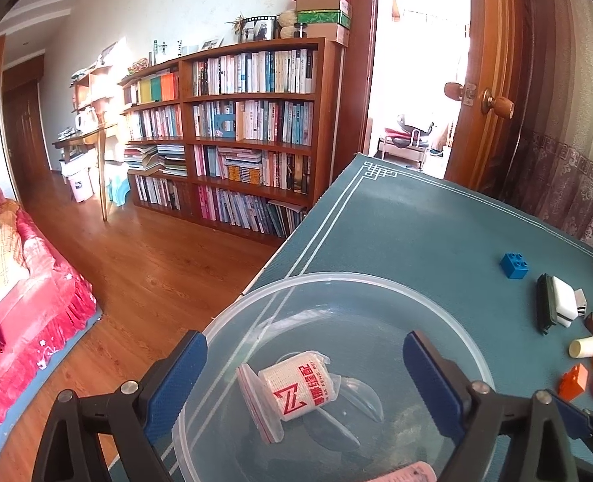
Distance of the wooden floor located at (141, 268) from the lens? [millimetres]
1267
How much extra depth does the blue brick located at (514, 265) have over the point at (370, 362)? [millimetres]
66
Give me the depth of the point at (208, 384). [millimetres]
152
What distance separates the point at (281, 270) from the camera? [millimetres]
271
How far does the camera sit from the point at (452, 164)? [millimetres]
507
Which is farther away in this picture, the point at (112, 190) or the point at (203, 115)?
point at (112, 190)
Guess how far the point at (166, 254) is from the lens. [millimetres]
1378
